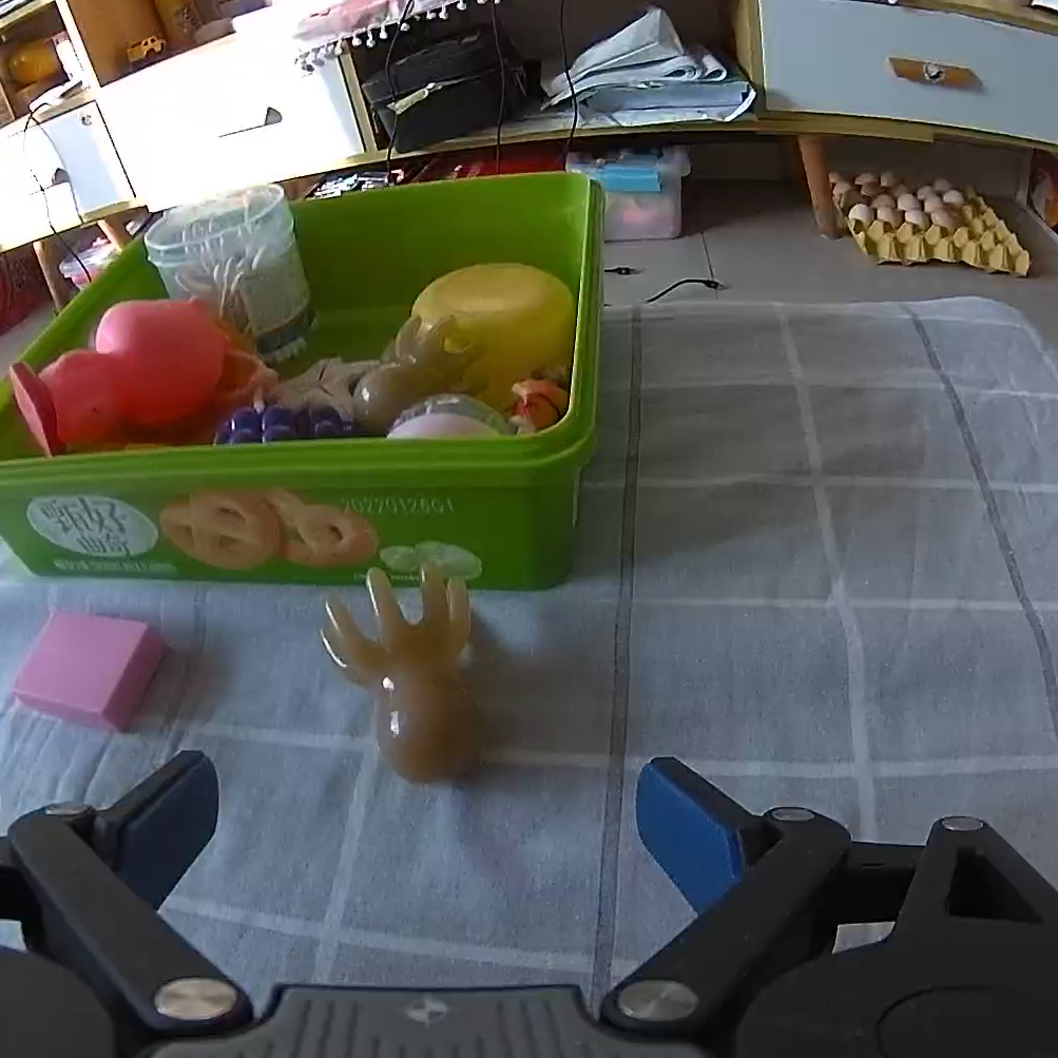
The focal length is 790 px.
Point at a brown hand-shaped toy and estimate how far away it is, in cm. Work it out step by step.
Pixel: (421, 701)
Endpoints: (393, 591), (406, 778)
Span in pixels = √((406 - 393)² + (778 - 591)²) = 187 px
Real span ≈ 5.1 cm
Distance from the camera = focal length × real span / span in pixels = 790 × 5.1 / 187 = 21.5 cm
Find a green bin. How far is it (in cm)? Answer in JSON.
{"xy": [485, 506], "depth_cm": 22.2}
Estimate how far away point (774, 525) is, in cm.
24.8
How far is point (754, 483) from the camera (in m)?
0.262
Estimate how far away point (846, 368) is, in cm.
29.3
